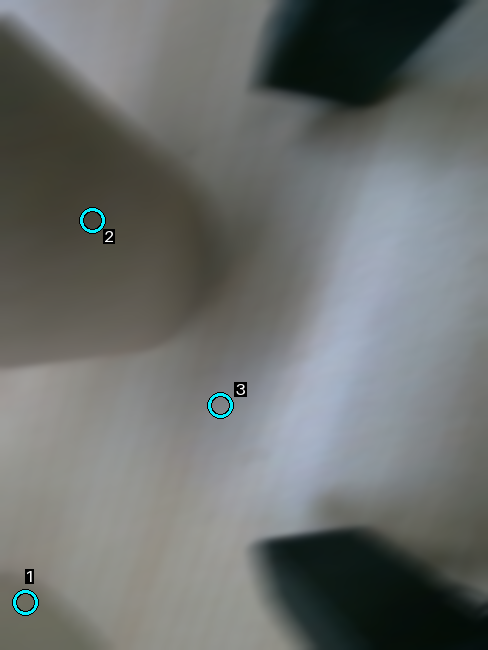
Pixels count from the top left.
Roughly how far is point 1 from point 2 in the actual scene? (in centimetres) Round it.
That's roughly 13 cm.
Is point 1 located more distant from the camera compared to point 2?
Yes
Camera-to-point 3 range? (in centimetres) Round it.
Looks like 11 cm.
